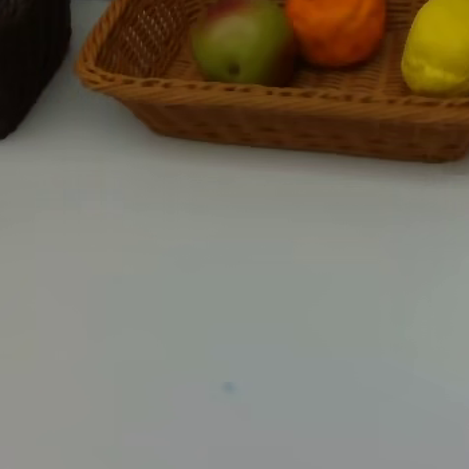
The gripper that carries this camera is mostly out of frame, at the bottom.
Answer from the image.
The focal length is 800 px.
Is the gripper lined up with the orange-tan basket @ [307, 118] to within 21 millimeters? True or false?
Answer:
false
